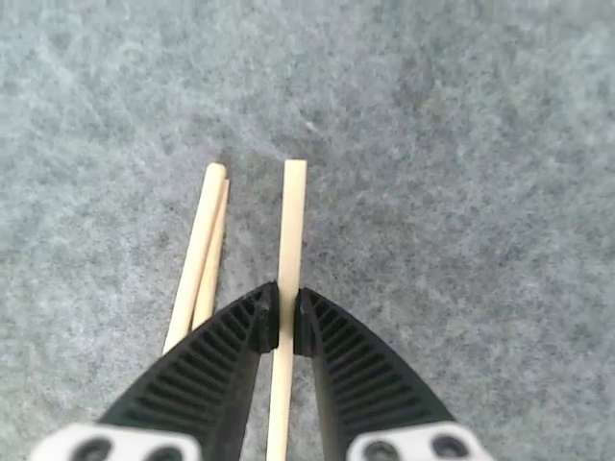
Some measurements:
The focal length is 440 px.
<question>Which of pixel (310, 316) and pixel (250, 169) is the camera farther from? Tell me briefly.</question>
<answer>Pixel (250, 169) sits farther back.</answer>
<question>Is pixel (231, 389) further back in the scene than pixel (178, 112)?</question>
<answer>No.</answer>
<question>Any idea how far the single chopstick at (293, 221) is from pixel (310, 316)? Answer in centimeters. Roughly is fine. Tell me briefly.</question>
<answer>approx 3cm</answer>
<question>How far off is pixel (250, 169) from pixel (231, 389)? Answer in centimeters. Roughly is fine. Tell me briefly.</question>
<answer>Estimated: 7cm.</answer>
